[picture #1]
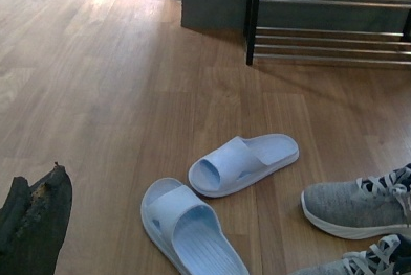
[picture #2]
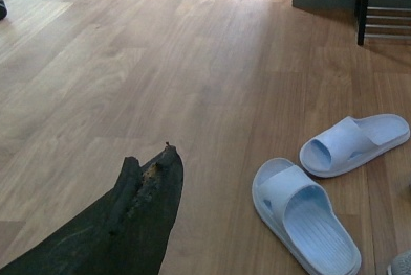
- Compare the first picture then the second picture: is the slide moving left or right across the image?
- right
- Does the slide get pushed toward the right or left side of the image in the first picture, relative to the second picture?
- left
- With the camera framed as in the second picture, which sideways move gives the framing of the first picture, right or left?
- right
